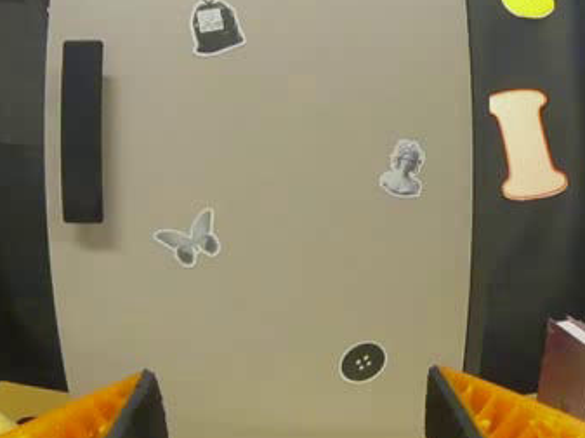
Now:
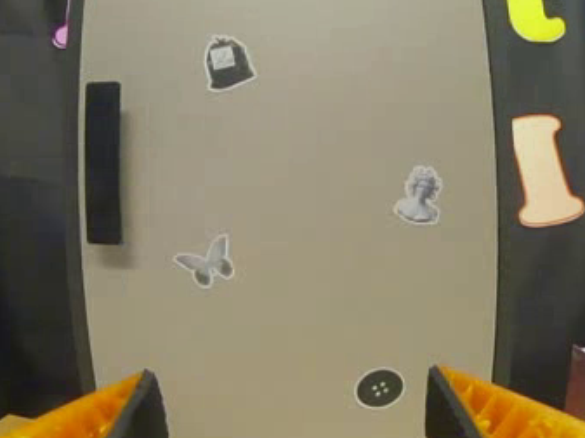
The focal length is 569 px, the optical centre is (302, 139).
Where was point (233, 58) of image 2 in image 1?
[221, 21]
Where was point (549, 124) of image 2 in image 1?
[534, 99]
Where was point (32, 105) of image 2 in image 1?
[25, 72]
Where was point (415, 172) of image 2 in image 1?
[399, 145]
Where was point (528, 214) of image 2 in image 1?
[511, 187]
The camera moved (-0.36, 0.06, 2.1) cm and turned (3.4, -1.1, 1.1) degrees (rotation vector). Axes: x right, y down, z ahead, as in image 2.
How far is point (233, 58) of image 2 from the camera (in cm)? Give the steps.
Same point in image 1: (221, 21)
Lens distortion: too large to triangulate
Estimated depth ≈ 47.1 cm
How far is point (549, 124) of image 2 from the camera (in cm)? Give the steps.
Same point in image 1: (534, 99)
Lens distortion: too large to triangulate
Estimated depth ≈ 133.4 cm
